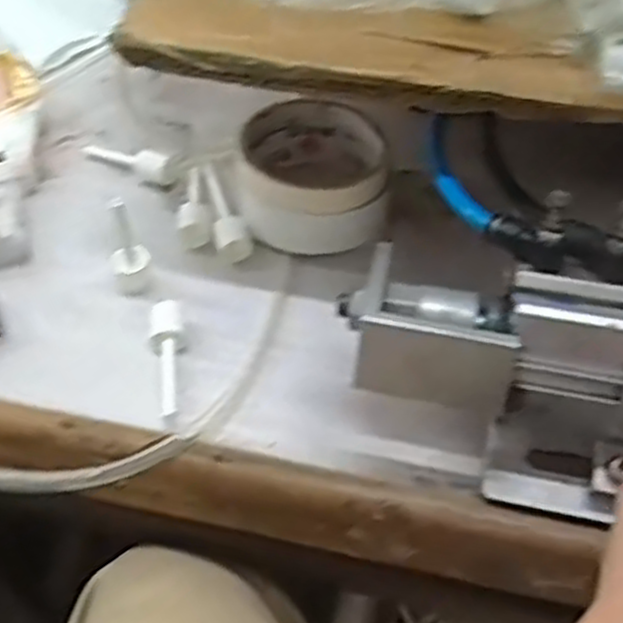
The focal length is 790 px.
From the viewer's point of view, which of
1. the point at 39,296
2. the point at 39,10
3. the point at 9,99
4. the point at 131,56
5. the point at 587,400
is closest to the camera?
the point at 587,400

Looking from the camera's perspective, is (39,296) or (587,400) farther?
(39,296)

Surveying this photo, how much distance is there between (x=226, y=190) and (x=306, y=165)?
53 mm

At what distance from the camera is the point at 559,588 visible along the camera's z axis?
38.1 centimetres

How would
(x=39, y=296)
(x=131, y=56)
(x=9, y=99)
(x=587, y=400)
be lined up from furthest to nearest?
(x=9, y=99), (x=39, y=296), (x=131, y=56), (x=587, y=400)

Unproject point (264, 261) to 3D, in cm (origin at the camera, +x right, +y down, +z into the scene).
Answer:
(-2.7, -2.9, 44.8)

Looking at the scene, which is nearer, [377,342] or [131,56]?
[377,342]

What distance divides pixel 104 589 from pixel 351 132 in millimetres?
286

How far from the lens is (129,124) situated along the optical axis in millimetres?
514

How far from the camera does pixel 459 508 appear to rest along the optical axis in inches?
14.10

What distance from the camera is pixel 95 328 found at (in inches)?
16.74

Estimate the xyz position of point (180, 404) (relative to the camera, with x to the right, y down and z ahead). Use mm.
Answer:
(-65, 46, 391)

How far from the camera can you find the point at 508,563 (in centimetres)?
37.2

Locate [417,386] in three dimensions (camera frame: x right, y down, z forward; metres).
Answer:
(0.043, 0.030, 0.328)

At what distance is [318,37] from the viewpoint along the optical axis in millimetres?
347

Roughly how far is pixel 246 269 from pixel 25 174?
149 mm

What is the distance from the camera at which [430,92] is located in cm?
32.9

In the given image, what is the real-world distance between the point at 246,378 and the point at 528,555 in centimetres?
15.4

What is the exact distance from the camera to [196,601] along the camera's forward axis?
1.236ft

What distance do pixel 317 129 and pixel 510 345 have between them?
0.225 meters

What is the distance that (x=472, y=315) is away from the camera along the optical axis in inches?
13.15

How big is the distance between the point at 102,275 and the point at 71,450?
0.110 meters

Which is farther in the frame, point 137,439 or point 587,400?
point 137,439
